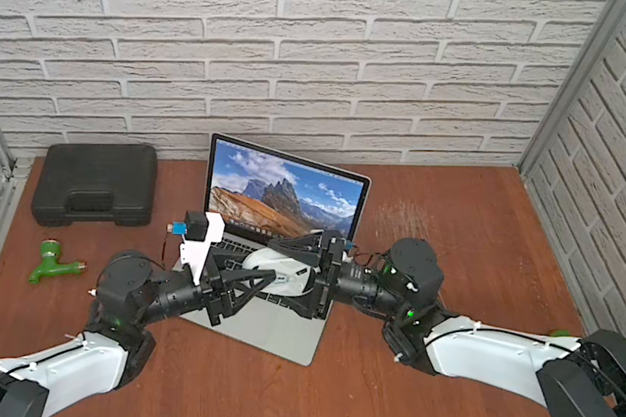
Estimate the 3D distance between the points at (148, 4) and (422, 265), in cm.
66.2
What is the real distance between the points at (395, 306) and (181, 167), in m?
0.65
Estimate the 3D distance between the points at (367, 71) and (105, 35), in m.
0.51
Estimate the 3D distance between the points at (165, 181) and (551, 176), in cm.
84.4
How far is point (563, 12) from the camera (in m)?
0.98
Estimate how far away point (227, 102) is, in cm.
114.3
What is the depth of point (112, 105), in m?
1.15
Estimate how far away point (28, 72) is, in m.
1.08
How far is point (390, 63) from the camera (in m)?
1.07
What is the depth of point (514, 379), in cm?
55.2
